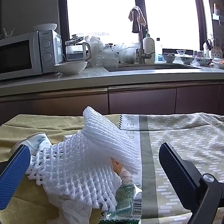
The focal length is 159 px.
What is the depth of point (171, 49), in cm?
125.0
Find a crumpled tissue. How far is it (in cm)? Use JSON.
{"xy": [70, 220], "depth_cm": 13.5}
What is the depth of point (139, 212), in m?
0.149
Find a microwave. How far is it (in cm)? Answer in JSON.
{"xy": [23, 58], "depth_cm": 82.0}
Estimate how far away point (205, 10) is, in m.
1.158
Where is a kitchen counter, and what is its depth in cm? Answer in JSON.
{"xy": [118, 77], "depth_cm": 68.0}
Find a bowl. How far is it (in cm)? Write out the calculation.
Position in the image: (70, 67)
Opposite edges: (56, 69), (86, 66)
Apparent span = sqrt((86 - 56)**2 + (69 - 66)**2) = 30 px
Physical span ~ 16.4 cm
Distance = focal length * physical span / apparent span = 159 * 16.4 / 30 = 86.9 cm
